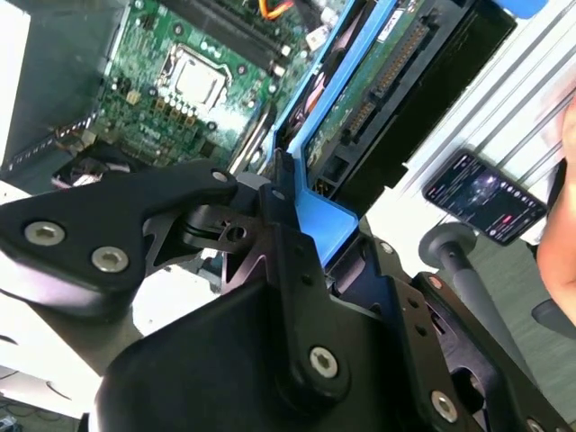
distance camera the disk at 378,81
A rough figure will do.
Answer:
Approx. 5 inches
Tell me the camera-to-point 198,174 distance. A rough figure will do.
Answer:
Approx. 4 inches
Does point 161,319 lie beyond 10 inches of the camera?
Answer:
Yes
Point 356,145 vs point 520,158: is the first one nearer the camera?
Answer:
Yes
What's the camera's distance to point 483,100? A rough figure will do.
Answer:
Approx. 16 inches
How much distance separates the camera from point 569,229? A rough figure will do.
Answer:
Approx. 20 inches
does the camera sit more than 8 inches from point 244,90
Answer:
Yes
